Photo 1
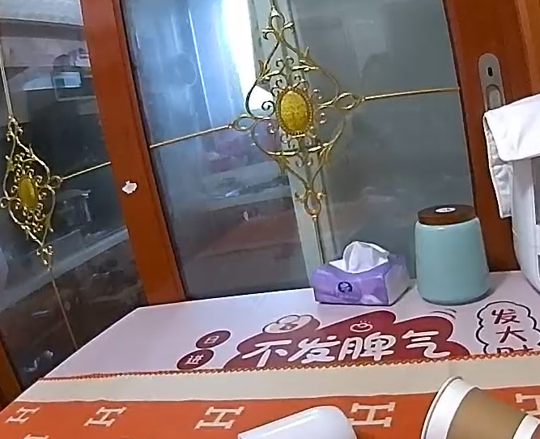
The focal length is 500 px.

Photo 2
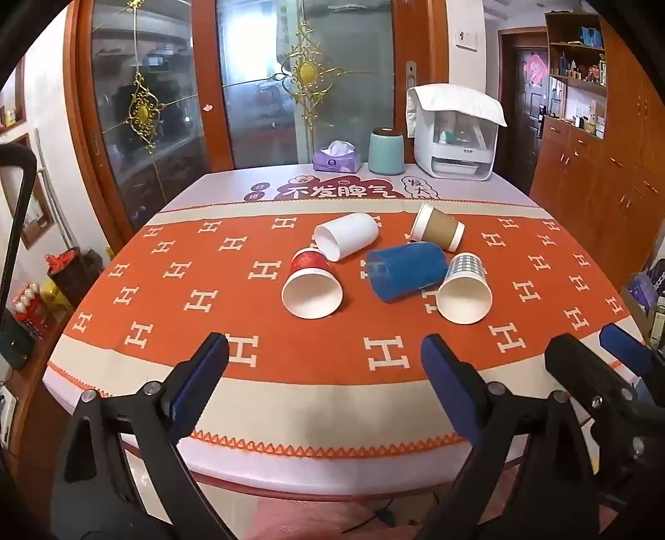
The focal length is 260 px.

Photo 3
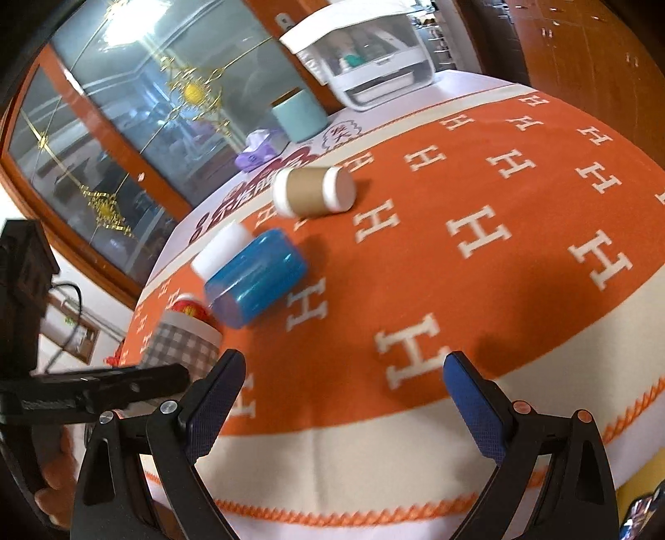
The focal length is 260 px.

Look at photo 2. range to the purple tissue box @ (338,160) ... 74.5 cm
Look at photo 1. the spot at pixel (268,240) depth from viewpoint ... 99.7 cm
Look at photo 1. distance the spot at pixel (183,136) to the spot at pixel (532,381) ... 77.7 cm
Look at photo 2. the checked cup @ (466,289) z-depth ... 29.1 cm
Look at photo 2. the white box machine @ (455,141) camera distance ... 64.9 cm
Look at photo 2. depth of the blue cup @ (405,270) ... 31.6 cm
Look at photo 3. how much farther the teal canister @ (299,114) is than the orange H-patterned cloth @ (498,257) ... 34.8 cm
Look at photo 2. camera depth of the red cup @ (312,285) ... 30.9 cm
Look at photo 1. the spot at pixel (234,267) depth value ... 102.6 cm
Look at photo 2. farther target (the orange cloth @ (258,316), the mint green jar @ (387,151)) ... the mint green jar
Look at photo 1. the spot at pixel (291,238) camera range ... 98.4 cm
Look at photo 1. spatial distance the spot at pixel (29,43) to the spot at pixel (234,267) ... 77.8 cm
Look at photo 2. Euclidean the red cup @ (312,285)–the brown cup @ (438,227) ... 24.1 cm
